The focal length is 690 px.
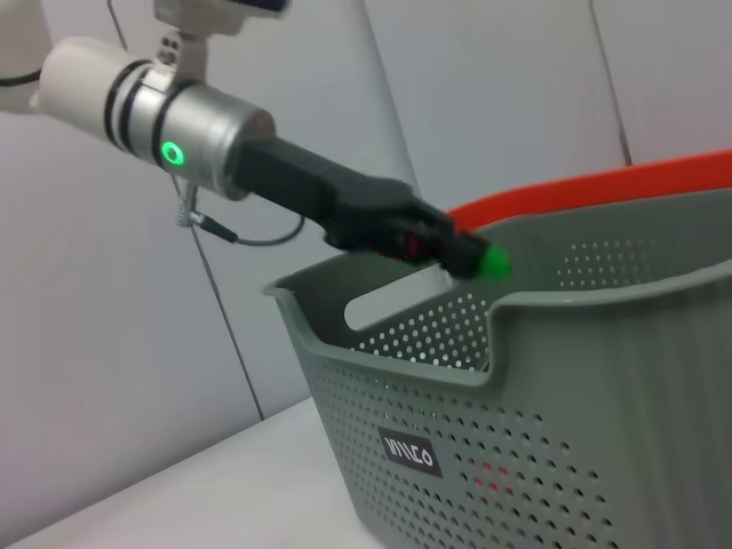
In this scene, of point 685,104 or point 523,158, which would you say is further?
point 523,158

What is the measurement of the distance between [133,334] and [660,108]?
596 mm

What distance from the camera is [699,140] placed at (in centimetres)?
50.0

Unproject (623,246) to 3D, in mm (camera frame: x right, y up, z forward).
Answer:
(189, 23, 525)

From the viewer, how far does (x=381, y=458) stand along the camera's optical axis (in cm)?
42.2

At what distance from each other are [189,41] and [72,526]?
54.6cm

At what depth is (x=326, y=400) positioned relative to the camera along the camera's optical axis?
0.471 meters

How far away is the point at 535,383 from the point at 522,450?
0.132 feet

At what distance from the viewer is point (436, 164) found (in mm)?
848

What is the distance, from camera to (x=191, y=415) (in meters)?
0.835

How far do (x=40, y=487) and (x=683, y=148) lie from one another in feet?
2.385

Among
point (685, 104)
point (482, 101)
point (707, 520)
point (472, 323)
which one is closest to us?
point (707, 520)

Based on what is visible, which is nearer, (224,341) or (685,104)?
(685,104)

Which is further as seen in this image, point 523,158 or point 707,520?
point 523,158

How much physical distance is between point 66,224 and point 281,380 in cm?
31.0

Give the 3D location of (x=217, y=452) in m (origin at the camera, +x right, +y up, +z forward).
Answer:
(-0.177, -0.201, 0.797)

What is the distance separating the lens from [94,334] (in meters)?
0.785

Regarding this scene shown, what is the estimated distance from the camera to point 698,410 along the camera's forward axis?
0.233m

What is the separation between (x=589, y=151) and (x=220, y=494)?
0.473 metres

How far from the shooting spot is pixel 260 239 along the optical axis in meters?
0.855

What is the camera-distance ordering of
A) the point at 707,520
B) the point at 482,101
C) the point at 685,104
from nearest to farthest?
the point at 707,520, the point at 685,104, the point at 482,101

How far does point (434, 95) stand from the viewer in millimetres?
801

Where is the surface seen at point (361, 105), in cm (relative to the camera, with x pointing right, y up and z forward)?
(-1.4, 22.0, 89.3)
